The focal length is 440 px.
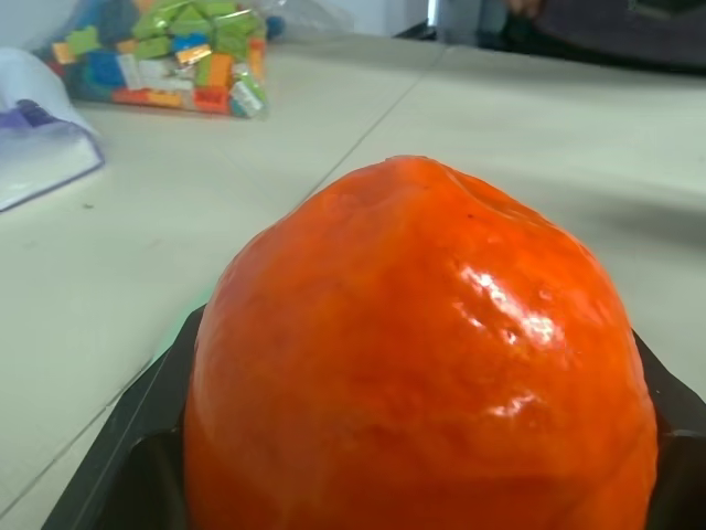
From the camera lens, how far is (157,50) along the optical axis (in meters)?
0.417

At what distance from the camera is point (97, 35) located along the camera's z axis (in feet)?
1.398

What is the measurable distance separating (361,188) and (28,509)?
19.9 centimetres

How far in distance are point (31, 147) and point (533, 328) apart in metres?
0.384

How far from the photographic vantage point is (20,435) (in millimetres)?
192

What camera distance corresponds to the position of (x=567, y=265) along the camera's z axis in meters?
0.060

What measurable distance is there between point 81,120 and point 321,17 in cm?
43.3

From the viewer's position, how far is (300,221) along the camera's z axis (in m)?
0.064

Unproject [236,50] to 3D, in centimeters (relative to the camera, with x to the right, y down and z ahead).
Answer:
(-11.8, -21.8, 43.8)

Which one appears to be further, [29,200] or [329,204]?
[29,200]

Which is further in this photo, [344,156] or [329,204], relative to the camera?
[344,156]

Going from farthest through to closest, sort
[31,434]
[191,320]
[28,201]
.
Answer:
[28,201] > [31,434] > [191,320]

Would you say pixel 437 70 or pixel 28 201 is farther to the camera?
pixel 437 70

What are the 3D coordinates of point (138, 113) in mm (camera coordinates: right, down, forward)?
(-220, -157, 442)

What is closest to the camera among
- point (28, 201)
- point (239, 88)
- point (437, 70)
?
point (28, 201)

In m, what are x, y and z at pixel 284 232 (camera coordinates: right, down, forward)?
(-0.010, -0.005, 0.064)

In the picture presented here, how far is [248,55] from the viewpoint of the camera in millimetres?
449

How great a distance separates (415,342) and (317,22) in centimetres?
69.1

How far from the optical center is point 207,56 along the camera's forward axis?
420 mm

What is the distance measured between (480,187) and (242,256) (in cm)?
3.7

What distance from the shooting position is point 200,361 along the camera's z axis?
2.49 inches

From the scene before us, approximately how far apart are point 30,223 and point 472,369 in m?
0.359

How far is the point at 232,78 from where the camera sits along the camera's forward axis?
0.424 m
